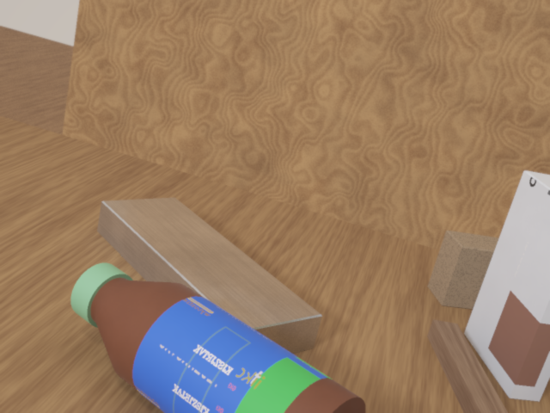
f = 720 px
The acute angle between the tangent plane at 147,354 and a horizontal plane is 72°.
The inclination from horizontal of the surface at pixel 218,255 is 0°.
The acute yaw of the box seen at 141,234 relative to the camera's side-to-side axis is 52°.
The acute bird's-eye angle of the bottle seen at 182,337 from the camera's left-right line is 39°.
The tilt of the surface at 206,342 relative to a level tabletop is 31°.
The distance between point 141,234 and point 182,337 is 0.151 m.
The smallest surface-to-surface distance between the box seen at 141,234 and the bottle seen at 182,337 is 0.016 m.
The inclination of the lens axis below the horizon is 20°.
